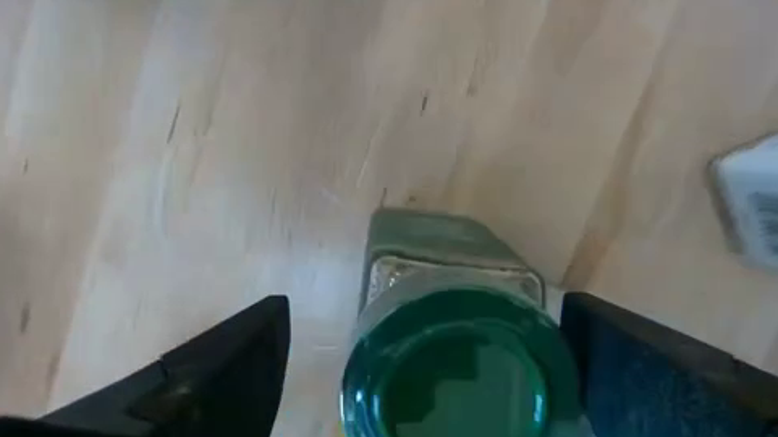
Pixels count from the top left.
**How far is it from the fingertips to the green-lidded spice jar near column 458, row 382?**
Approximately 2cm

